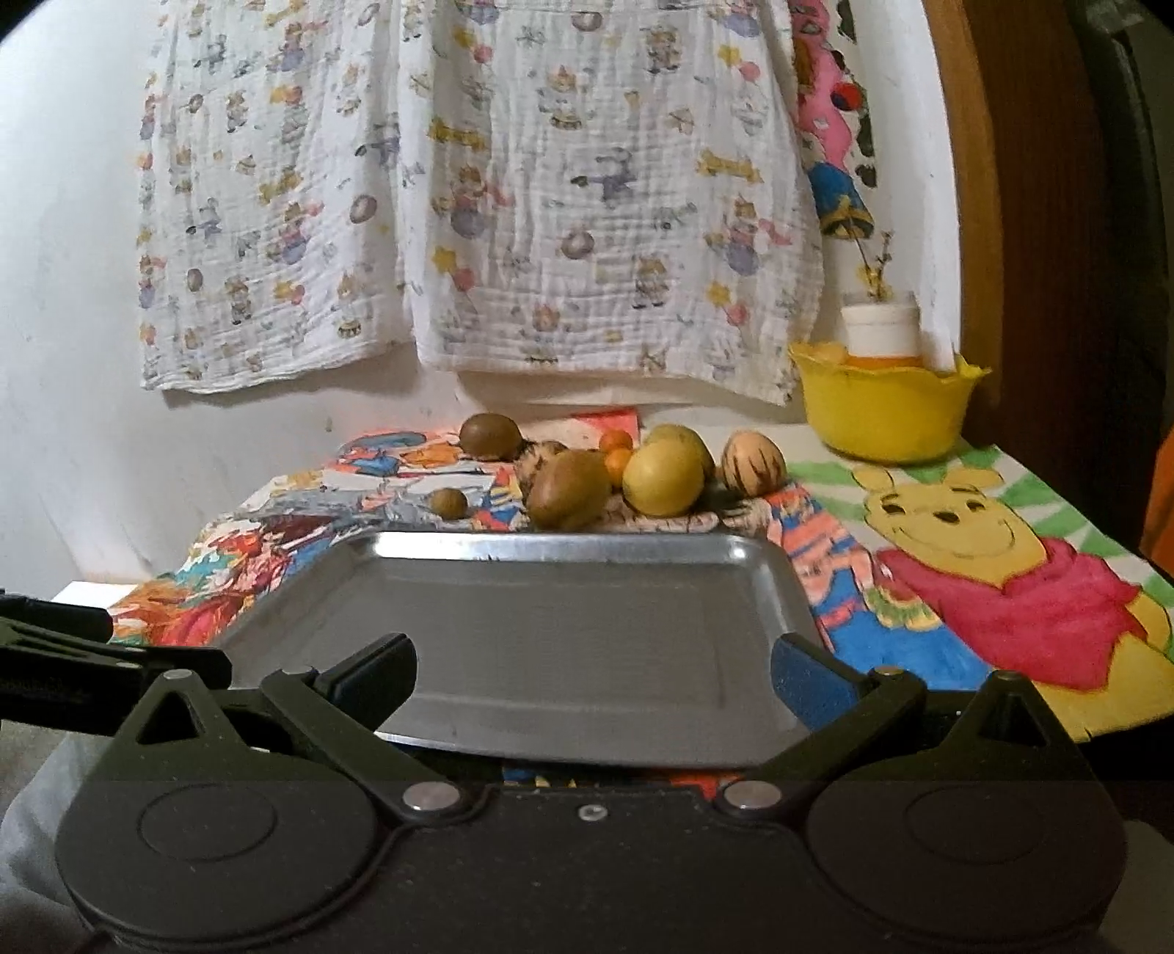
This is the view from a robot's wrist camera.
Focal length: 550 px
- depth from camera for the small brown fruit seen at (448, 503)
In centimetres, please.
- 43.0 centimetres
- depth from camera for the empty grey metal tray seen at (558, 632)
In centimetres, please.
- 28.2 centimetres
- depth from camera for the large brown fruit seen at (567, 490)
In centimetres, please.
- 38.9 centimetres
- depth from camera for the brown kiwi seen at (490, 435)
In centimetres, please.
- 56.1 centimetres
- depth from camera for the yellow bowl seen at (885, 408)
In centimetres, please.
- 44.0 centimetres
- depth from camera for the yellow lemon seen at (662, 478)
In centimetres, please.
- 39.6 centimetres
